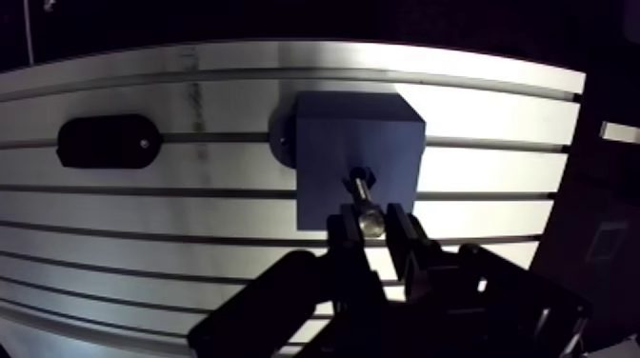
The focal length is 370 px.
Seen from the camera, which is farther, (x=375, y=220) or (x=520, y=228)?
(x=520, y=228)

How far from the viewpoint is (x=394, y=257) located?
0.157m

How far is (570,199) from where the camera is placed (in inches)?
55.92

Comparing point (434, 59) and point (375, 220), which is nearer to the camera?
point (375, 220)

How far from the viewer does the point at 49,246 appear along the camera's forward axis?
0.339 metres

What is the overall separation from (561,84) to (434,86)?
122 mm

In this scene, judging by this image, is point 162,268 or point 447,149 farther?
point 162,268

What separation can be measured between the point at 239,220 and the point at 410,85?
7.13 inches

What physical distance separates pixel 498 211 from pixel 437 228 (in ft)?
0.206

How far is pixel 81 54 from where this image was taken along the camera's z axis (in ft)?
0.811

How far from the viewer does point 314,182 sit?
21.7cm

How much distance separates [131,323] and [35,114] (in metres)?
0.269

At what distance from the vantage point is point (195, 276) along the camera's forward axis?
13.87 inches

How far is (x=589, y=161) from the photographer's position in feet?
4.356

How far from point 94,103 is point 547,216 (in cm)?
43.5

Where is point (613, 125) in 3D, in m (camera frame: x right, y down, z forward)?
(1.387, -0.259, 1.198)

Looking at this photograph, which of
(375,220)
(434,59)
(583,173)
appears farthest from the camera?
(583,173)

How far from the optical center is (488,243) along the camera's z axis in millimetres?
328

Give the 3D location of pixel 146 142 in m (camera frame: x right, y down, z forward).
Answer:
(-0.126, -0.032, 0.269)

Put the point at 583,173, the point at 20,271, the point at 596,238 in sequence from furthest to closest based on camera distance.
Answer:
the point at 596,238, the point at 583,173, the point at 20,271

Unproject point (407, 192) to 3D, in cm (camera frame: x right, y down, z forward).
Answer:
(6.2, 0.6, 21.9)

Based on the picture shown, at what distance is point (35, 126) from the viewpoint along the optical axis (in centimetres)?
27.2

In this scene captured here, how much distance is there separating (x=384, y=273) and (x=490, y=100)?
188 mm
